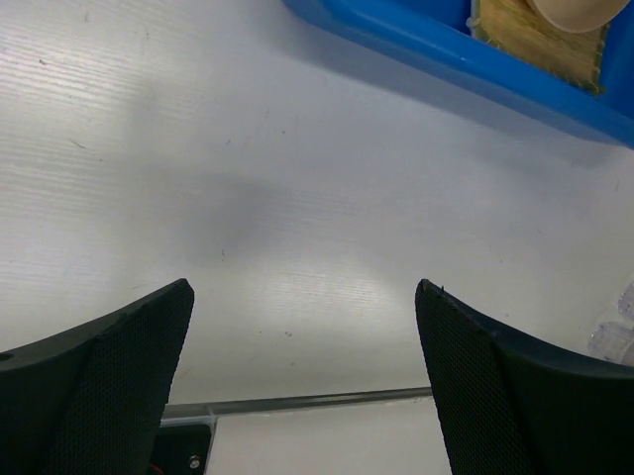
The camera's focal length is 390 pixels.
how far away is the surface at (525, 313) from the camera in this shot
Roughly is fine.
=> 58cm.
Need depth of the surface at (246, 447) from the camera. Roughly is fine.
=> 44cm.
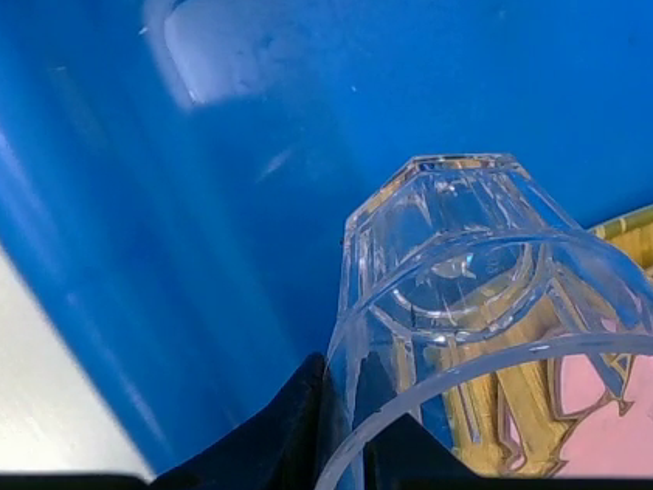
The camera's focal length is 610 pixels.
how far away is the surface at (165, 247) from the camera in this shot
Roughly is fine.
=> 25cm.
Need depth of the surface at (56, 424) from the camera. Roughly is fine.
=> 26cm.
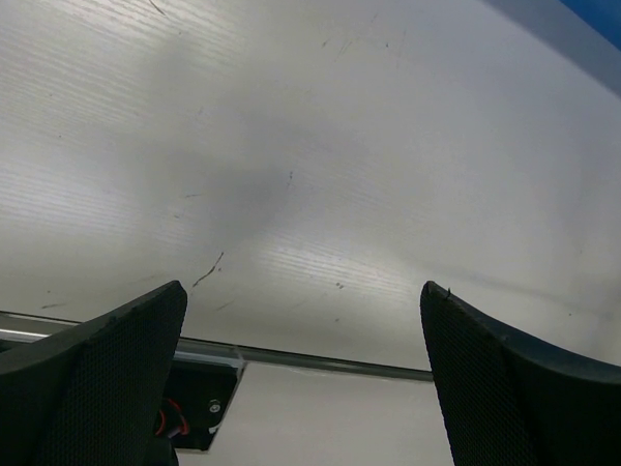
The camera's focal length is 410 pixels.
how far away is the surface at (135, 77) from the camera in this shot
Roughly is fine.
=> 27cm.
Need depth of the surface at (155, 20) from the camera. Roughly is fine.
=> 26cm.
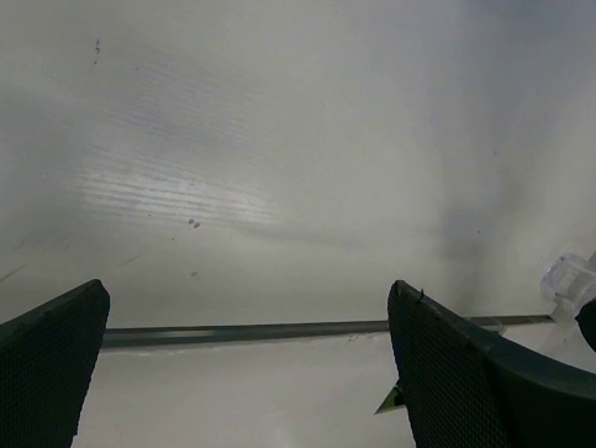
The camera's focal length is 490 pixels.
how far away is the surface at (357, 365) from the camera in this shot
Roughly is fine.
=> 51cm.
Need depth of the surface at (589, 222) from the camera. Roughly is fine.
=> 70cm.
